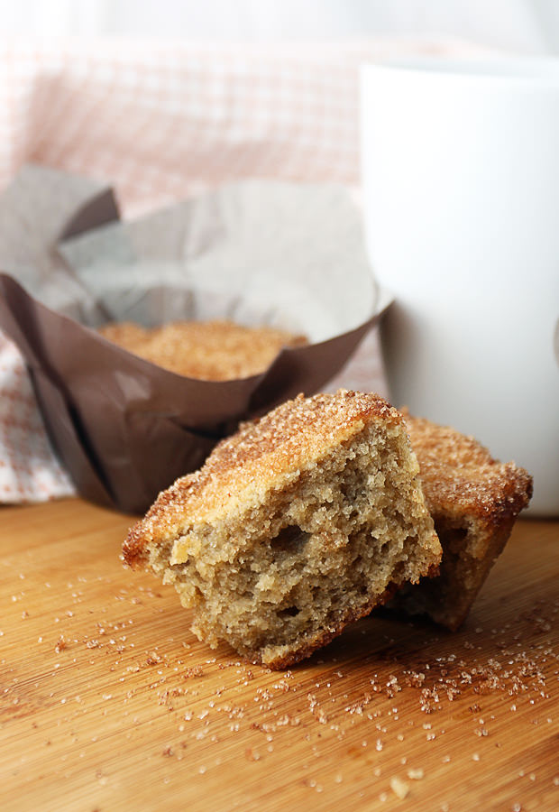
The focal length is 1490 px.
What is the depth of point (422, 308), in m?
0.417
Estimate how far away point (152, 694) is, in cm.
32.5
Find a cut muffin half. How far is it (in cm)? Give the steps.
Location: (294, 528)
Endpoints: (180, 595), (413, 455)
Apparent size = √((413 − 180)² + (595 − 455)²) = 272 px
Real size ≈ 6.0 cm
Distance = focal length × real size / apparent size = 1490 × 6.0 / 272 = 32.9 cm
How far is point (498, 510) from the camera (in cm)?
33.7
